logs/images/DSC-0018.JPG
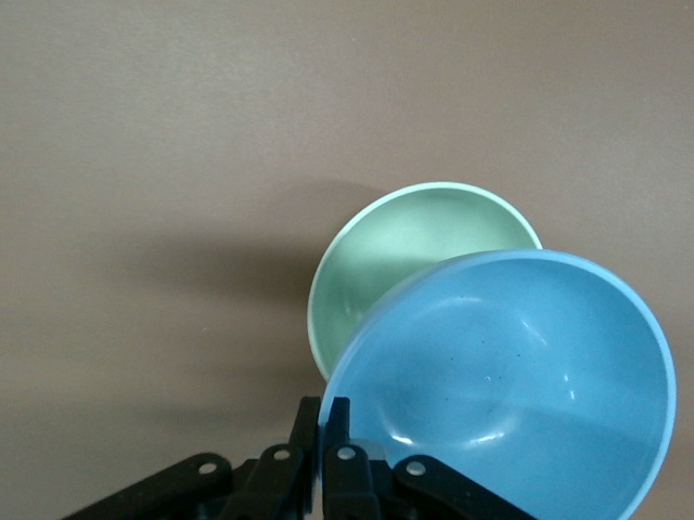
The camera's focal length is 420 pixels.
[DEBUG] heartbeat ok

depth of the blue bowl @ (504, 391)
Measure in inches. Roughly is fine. About 7 in
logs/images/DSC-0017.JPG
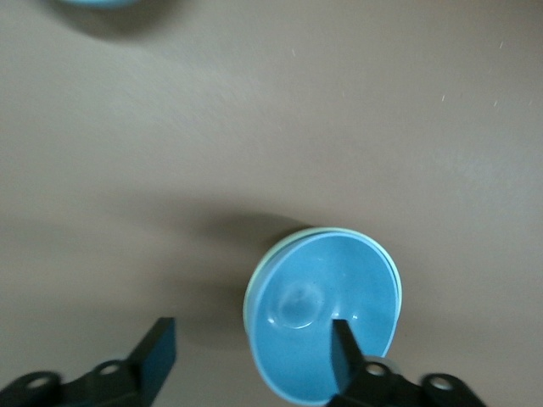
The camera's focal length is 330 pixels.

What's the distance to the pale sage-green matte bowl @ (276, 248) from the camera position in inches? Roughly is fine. About 10 in
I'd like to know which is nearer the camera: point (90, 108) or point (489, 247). Point (90, 108)
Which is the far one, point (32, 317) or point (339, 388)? Point (32, 317)
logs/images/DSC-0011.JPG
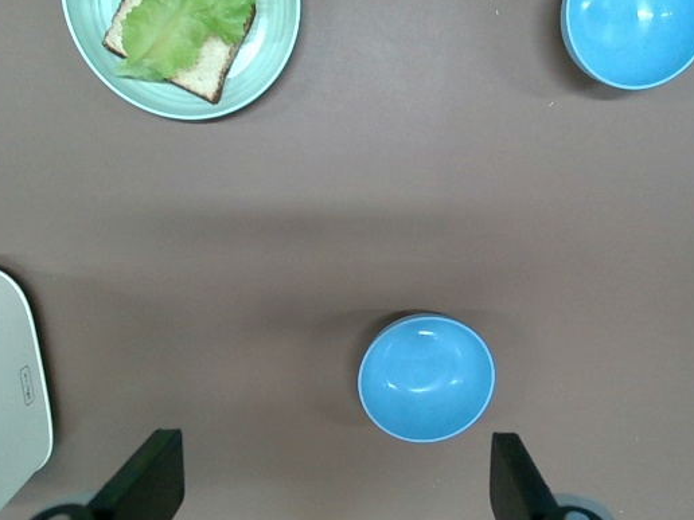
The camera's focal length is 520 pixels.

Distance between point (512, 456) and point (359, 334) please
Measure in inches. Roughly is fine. About 17 in
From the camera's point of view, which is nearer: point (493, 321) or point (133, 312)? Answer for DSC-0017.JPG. Point (133, 312)
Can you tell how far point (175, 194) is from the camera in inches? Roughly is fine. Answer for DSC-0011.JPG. About 20 in
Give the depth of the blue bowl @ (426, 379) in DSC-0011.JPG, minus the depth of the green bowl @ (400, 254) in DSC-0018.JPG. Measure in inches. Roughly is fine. 12 in
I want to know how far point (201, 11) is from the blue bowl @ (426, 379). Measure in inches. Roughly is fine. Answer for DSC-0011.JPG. About 16 in
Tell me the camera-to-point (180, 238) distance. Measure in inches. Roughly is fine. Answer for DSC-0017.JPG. About 12 in
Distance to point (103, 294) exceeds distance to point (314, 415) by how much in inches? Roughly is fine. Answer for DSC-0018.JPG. About 4 in
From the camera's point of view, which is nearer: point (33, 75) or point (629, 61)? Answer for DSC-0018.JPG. Point (33, 75)
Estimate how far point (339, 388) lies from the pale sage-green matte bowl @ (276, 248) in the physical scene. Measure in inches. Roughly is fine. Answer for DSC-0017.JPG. About 5 in
